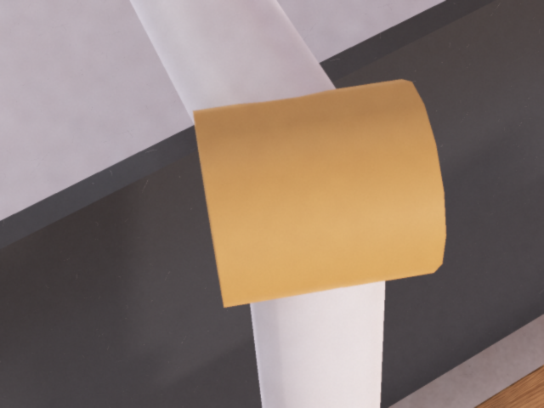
(1) Distance of the spot at (280, 403) relative to the spot at (417, 116) (m)? Tell me briefly.
Solution: Roughly 0.18m in a straight line.
(2) which of the spot at (266, 146) and the spot at (367, 403) does the camera see from farther away
Answer in a sentence.
Solution: The spot at (367, 403) is further away.
(3) From this vantage point, how far off is the spot at (417, 116) (m)? Tell me briefly.
Solution: 0.40m or so.
